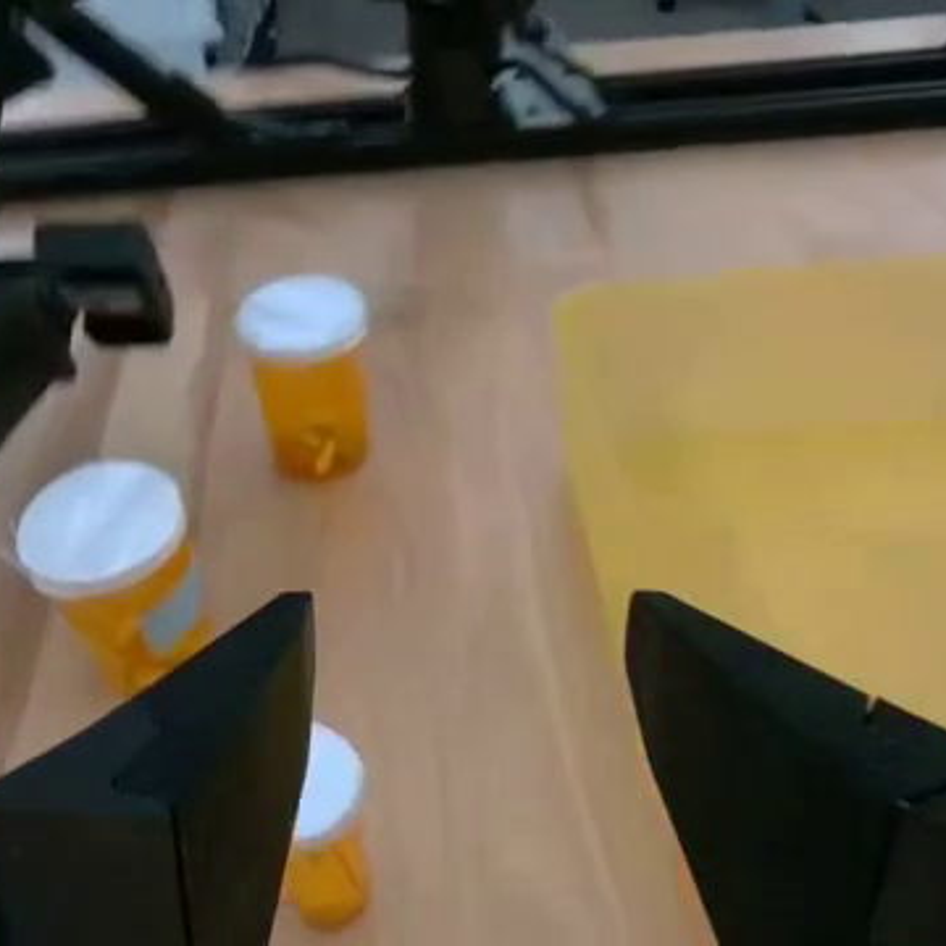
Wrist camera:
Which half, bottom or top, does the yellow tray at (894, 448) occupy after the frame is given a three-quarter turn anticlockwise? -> Bottom.
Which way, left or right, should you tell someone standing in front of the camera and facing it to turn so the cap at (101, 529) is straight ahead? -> Right.
